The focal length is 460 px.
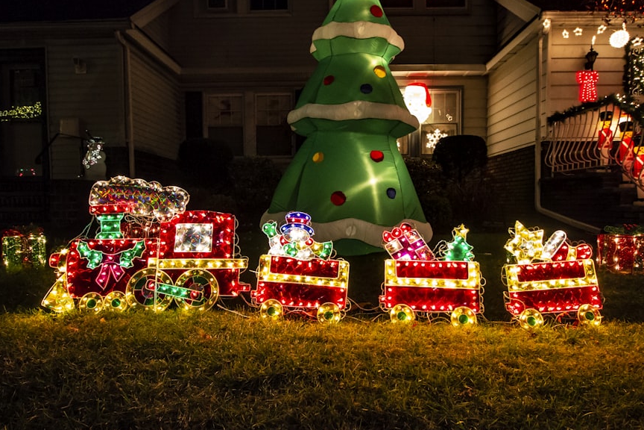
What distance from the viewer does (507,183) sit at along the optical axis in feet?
36.8

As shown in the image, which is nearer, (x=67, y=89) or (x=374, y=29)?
(x=374, y=29)

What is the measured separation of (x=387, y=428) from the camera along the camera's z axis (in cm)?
232

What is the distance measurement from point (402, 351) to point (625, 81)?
988 centimetres

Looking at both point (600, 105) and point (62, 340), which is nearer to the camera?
point (62, 340)

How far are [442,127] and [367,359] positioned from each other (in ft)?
34.9

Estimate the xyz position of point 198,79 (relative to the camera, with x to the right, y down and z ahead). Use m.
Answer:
(-3.42, -3.75, 12.67)

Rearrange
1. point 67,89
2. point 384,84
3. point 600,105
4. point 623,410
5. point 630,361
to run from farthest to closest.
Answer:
point 67,89
point 600,105
point 384,84
point 630,361
point 623,410

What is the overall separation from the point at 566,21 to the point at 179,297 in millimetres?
9804

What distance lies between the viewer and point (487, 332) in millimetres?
3558

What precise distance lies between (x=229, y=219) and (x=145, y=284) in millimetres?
923

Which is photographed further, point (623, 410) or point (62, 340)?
point (62, 340)

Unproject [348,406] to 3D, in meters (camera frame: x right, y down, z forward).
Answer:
(0.14, 1.03, 2.45)

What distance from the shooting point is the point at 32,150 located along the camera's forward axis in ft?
35.1

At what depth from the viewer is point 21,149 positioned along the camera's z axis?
10700 millimetres

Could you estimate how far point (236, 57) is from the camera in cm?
1245

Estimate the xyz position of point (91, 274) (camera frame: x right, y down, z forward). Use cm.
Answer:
(-198, 51, 391)

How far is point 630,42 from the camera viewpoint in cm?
989

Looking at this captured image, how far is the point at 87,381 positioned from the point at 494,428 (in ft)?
7.56

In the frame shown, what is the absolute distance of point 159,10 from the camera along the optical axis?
11186mm

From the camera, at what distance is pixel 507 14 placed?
1159 centimetres

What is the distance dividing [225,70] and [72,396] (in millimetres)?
10817

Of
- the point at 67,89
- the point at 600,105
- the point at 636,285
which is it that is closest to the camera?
the point at 636,285
